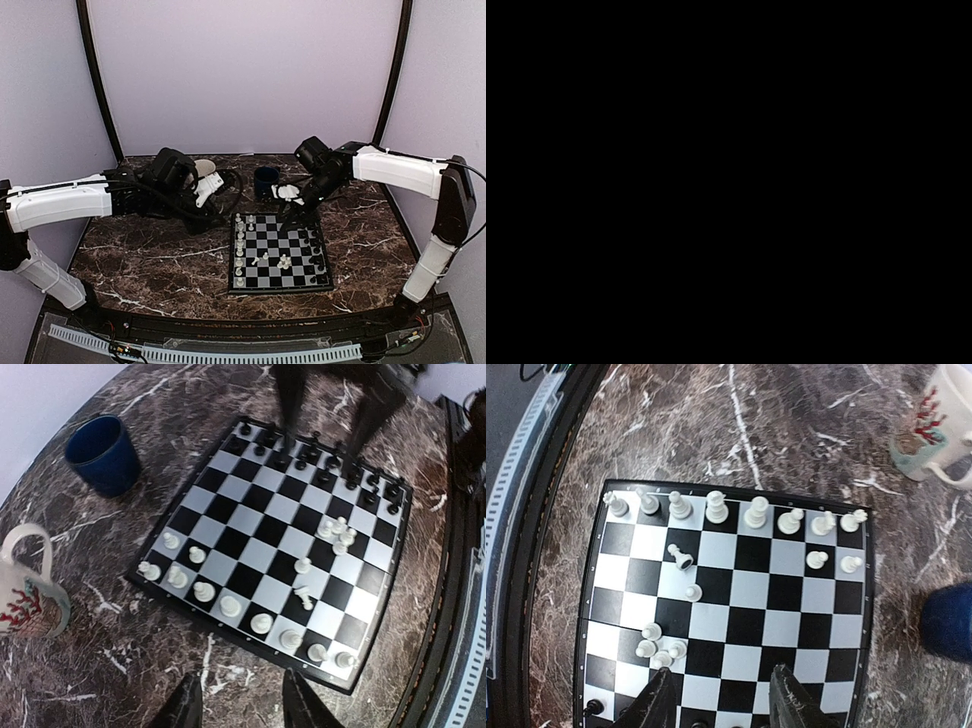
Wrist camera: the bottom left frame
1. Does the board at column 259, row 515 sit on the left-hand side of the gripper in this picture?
no
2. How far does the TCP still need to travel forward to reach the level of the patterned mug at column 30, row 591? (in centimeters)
10.6 cm from the fingertips.
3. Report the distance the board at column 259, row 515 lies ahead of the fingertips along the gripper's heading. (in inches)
Estimated 8.7 in.
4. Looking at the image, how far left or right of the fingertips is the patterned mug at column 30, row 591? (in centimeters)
21.4 cm left or so.
